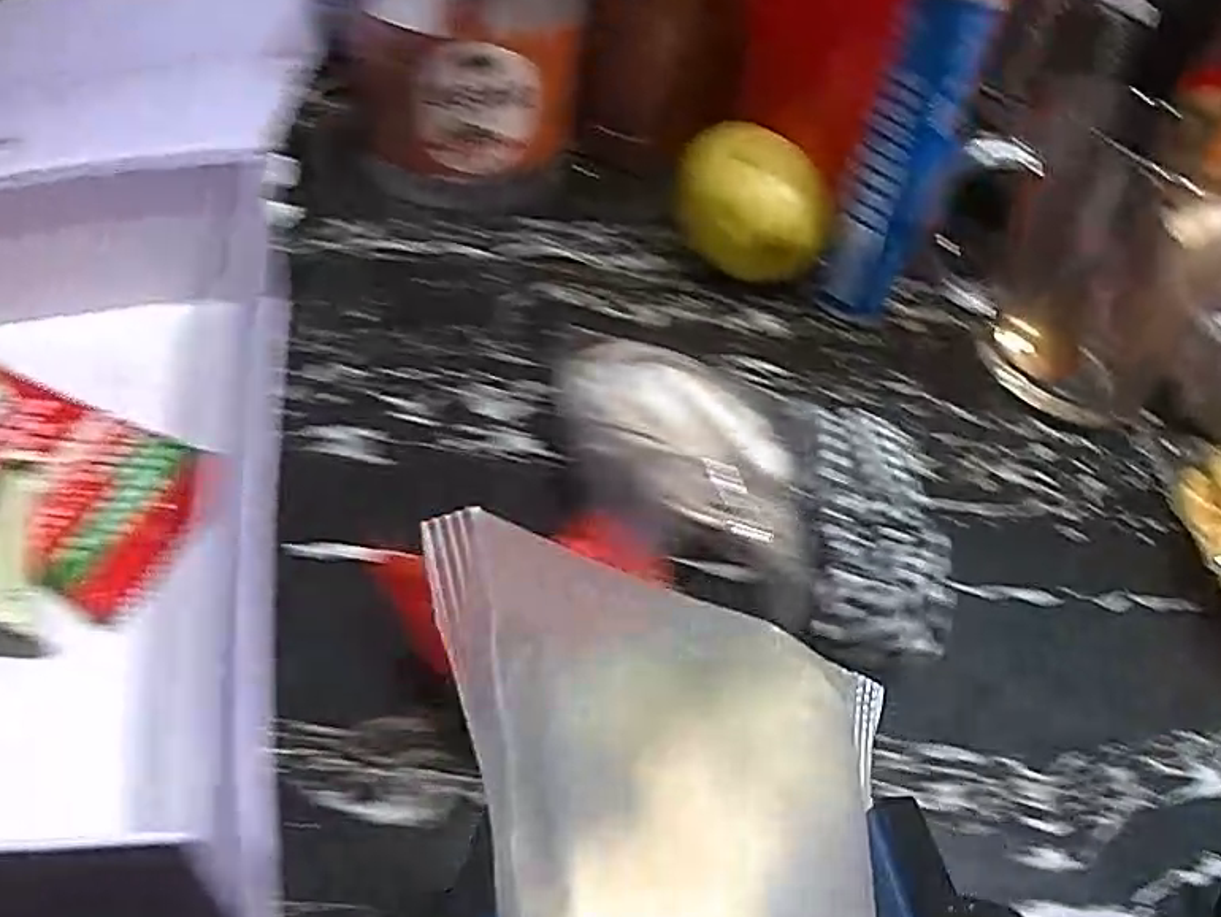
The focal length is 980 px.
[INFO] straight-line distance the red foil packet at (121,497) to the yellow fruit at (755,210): 22.5 centimetres
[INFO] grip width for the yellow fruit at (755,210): 5.5 centimetres
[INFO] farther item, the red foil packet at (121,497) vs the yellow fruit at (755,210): the yellow fruit
